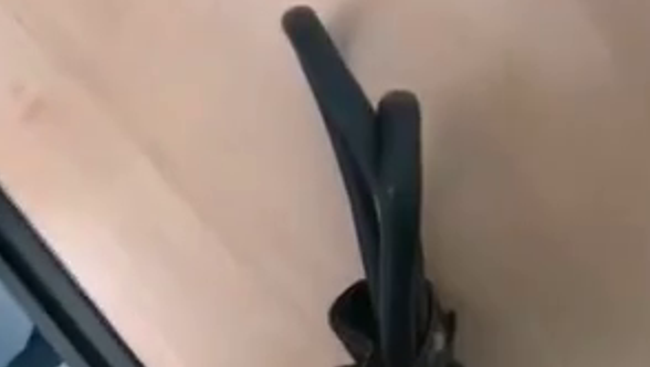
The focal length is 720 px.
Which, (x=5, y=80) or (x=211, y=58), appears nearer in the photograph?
(x=211, y=58)

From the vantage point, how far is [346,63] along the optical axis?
9.5 centimetres

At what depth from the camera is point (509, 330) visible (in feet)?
0.332

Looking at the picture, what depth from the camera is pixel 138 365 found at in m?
0.142

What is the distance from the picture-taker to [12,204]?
14.2 centimetres

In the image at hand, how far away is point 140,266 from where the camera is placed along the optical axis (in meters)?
0.131

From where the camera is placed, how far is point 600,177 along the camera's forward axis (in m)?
0.089

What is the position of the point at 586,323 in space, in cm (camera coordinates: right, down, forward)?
(3.6, 1.9, 9.6)

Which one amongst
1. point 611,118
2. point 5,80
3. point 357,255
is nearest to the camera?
point 611,118

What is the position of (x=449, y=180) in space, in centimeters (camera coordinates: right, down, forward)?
(1.7, 0.0, 9.8)

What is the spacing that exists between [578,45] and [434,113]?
2.0cm

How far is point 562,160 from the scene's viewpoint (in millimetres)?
90

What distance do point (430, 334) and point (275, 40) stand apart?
46 millimetres

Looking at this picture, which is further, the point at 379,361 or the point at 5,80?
the point at 5,80

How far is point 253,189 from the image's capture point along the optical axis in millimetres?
113

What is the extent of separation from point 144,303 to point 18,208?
0.032m

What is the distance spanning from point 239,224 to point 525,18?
0.179ft
